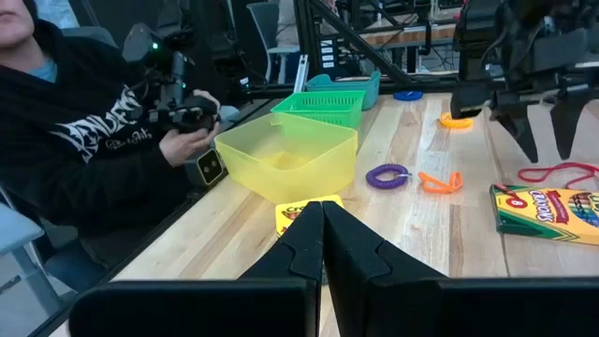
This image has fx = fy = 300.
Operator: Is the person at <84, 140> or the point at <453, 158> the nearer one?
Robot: point at <453, 158>
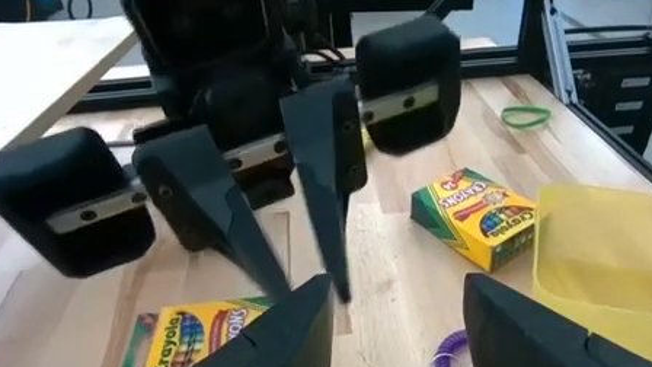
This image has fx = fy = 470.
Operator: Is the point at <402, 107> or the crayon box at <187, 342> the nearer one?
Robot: point at <402, 107>
